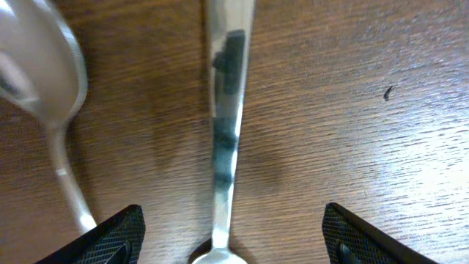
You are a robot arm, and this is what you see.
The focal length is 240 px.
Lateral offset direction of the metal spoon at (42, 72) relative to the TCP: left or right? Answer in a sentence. For the metal spoon at (42, 72), it's left.
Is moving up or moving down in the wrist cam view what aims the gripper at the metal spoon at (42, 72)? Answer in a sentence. Camera frame says up.
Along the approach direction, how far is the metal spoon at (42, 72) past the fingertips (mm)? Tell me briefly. The metal spoon at (42, 72): 25 mm.
